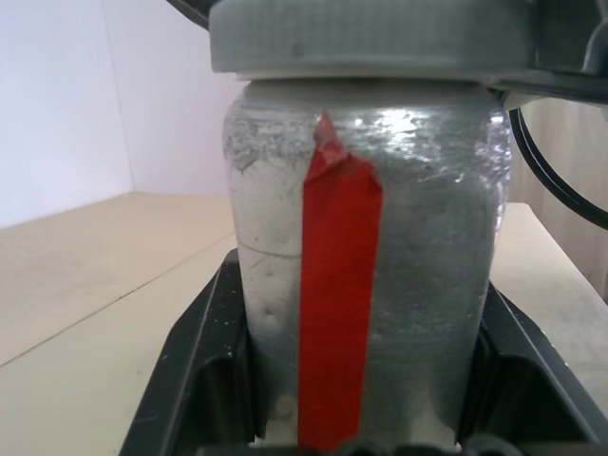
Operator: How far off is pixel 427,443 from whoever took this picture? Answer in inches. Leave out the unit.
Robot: 2.5
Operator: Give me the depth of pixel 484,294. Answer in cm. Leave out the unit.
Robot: 6.0
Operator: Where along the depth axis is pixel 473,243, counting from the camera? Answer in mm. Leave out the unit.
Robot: 55
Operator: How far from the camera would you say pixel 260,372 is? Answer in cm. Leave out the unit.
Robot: 6.4
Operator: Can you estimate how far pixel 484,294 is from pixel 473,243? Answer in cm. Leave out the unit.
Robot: 1.1
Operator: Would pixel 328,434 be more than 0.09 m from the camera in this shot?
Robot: nope
